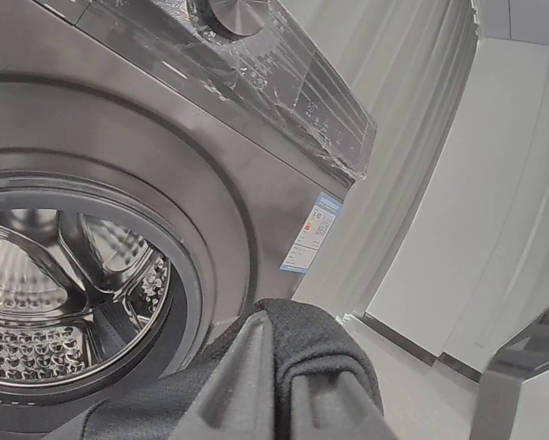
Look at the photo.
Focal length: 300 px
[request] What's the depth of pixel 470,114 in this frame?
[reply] Roughly 2165 mm from the viewpoint.
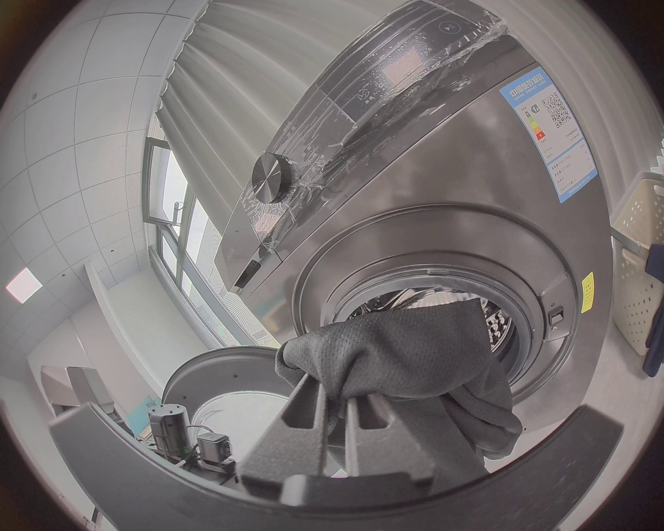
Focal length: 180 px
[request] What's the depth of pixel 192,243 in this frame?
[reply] Roughly 1968 mm from the viewpoint.
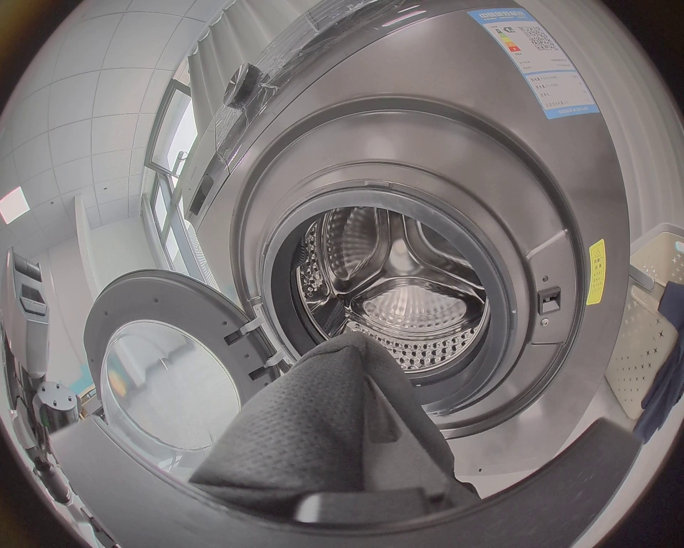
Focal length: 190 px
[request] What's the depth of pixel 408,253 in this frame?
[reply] Roughly 425 mm from the viewpoint.
